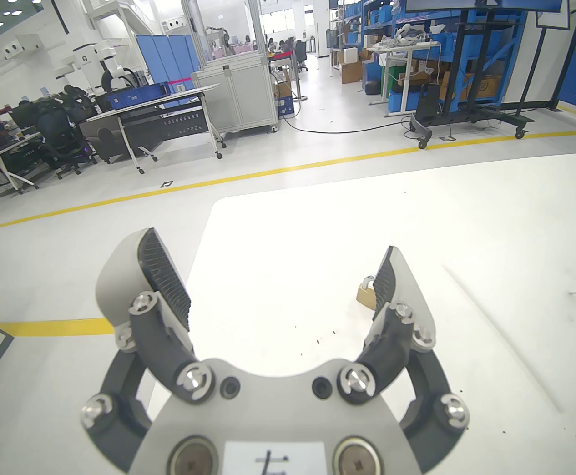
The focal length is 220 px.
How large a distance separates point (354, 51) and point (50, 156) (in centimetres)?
643.7

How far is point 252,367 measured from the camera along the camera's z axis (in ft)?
0.849

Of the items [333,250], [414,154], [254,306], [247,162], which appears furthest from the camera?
[247,162]

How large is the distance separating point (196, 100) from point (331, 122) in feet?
5.818

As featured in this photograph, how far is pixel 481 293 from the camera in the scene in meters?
0.281

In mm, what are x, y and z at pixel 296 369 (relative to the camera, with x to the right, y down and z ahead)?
(10, 154, 251)

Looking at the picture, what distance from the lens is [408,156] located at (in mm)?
2007

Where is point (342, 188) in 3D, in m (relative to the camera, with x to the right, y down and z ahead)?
(0.120, -0.107, 0.480)

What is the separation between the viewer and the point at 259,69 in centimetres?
265.6

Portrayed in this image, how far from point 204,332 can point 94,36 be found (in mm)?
8063

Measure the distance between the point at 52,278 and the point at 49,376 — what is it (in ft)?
3.011

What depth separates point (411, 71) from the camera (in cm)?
260.8

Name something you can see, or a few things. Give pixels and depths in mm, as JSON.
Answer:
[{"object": "padlock", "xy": [363, 295], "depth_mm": 280}]

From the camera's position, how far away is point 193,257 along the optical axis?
1.500 metres

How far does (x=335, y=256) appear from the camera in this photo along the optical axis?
14.00 inches

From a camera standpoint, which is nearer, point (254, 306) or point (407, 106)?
point (254, 306)

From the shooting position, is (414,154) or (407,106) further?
(407,106)

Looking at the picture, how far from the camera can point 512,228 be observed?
1.123ft
